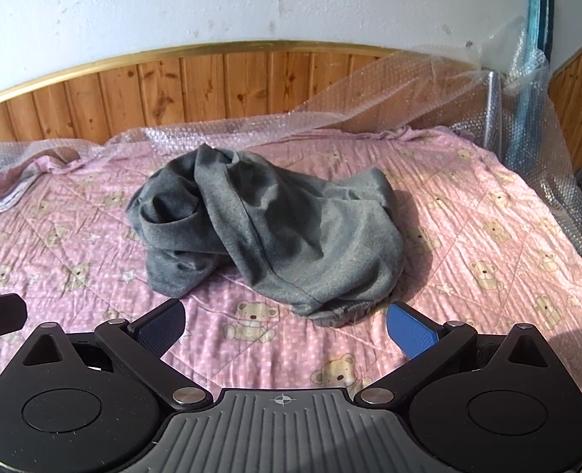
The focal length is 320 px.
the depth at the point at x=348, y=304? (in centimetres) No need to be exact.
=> That's 36 centimetres.
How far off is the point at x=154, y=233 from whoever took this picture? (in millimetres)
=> Roughly 318 millimetres from the viewpoint.
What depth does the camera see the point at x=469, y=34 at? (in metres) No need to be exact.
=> I'd say 0.60 metres.
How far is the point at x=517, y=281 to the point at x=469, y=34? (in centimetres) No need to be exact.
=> Close to 63 centimetres.
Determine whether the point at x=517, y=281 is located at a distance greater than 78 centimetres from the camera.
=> no
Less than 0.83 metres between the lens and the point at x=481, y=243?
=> yes
